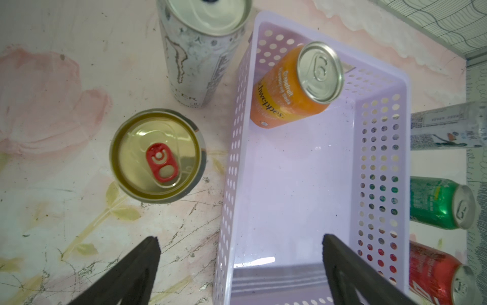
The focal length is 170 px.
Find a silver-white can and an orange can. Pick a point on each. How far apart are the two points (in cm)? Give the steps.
Silver-white can: pixel (202, 26), depth ≈ 9.6 cm
Orange can: pixel (296, 90), depth ≈ 15.4 cm
Offset in the image plane ≈ 7.4 cm
Depth offset = 15.4 - 9.6 = 5.8 cm
Straight-line distance = √(offset in the image plane² + depth offset²) = √(7.4² + 5.8²) = 9.4 cm
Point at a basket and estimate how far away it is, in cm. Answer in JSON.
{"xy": [317, 177], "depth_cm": 28.9}
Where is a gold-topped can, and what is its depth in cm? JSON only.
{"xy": [158, 148], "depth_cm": 11.2}
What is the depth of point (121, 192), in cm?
20.1
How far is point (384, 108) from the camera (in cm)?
27.8
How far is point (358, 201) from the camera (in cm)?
29.6
